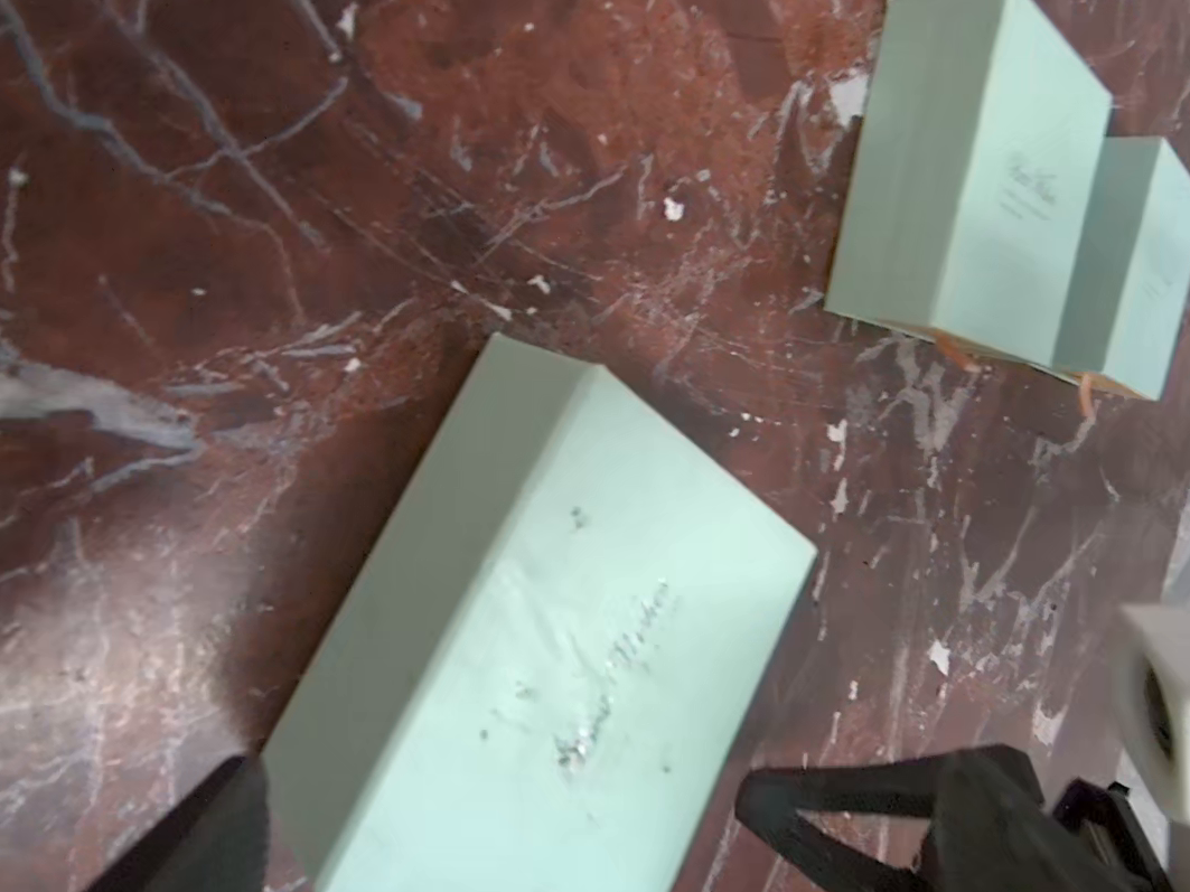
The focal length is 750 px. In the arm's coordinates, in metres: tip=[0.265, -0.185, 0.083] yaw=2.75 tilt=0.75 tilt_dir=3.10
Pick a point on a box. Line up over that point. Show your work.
Box: at (526, 691)
Going straight down, the gripper lands at: (428, 639)
Gap right in the picture ≈ 0.017 m
Gap up in the picture ≈ -0.015 m
Picture right, in the arm's axes = (cos(yaw), sin(yaw)) = (cos(2.75), sin(2.75)) = (-0.924, 0.382)
Picture up, in the arm's axes = (-sin(yaw), cos(yaw)) = (-0.382, -0.924)
Move = gap right · picture right + gap up · picture up = 0.017 · (-0.924, 0.382) + (-0.015) · (-0.382, -0.924) = (-0.010, 0.020) m
New position = tip + move = (0.265, -0.185) + (-0.010, 0.020) = (0.255, -0.165) m
Distance to move = √((-0.010)² + 0.020²) = 0.022 m
Lined up already (within 0.02 m)? 0.022 ≥ 0.02, so no
